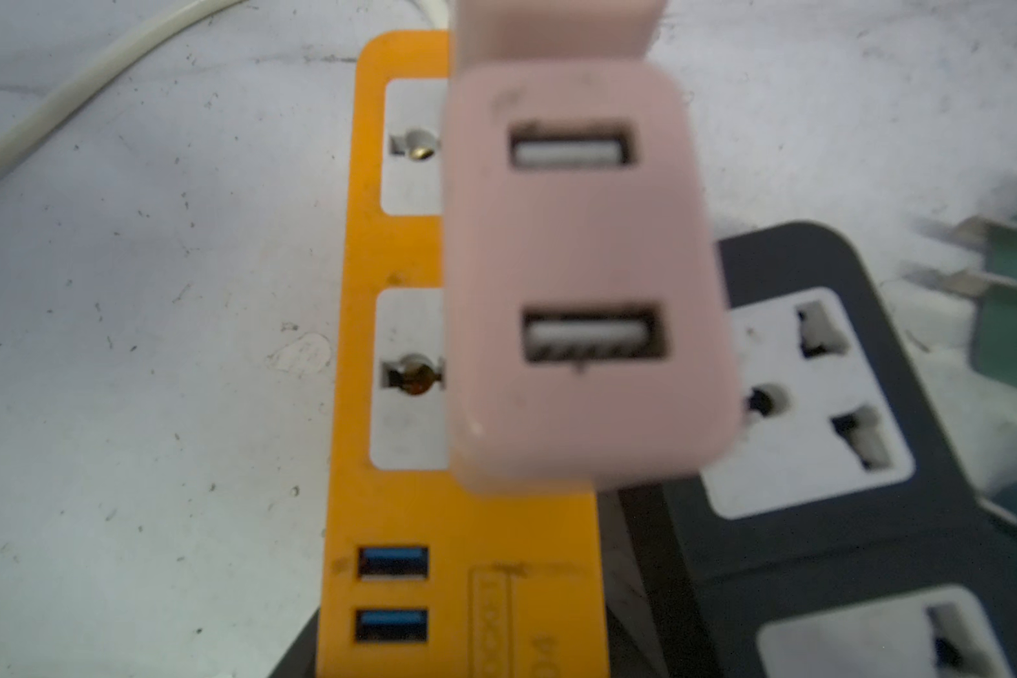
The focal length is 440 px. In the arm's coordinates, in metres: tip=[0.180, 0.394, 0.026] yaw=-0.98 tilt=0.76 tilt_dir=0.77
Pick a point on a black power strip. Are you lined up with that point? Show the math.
Black power strip: pixel (819, 538)
Going straight down, the gripper lands at: (453, 624)
Gap right in the picture ≈ 0.065 m
Gap up in the picture ≈ 0.018 m
Picture right, in the arm's axes = (cos(yaw), sin(yaw)) = (cos(-0.98), sin(-0.98)) = (0.557, -0.830)
Picture up, in the arm's axes = (-sin(yaw), cos(yaw)) = (0.830, 0.557)
Move = gap right × picture right + gap up × picture up = 0.065 × (0.557, -0.830) + 0.018 × (0.830, 0.557) = (0.051, -0.044) m
New position = tip + move = (0.180, 0.394) + (0.051, -0.044) = (0.231, 0.350) m
Length of the move = √(0.051² + (-0.044)²) = 0.067 m
Lined up (within 0.02 m)? 0.067 ≥ 0.02, so no
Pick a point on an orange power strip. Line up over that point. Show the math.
Orange power strip: pixel (402, 510)
Going straight down, the gripper lands at: (453, 624)
Gap right in the picture ≈ -0.003 m
Gap up in the picture ≈ 0.022 m
Picture right, in the arm's axes = (cos(yaw), sin(yaw)) = (cos(-0.98), sin(-0.98)) = (0.557, -0.830)
Picture up, in the arm's axes = (-sin(yaw), cos(yaw)) = (0.830, 0.557)
Move = gap right × picture right + gap up × picture up = -0.003 × (0.557, -0.830) + 0.022 × (0.830, 0.557) = (0.017, 0.015) m
New position = tip + move = (0.180, 0.394) + (0.017, 0.015) = (0.197, 0.409) m
Length of the move = √(0.017² + 0.015²) = 0.023 m
Lined up already (within 0.02 m)? 0.023 ≥ 0.02, so no
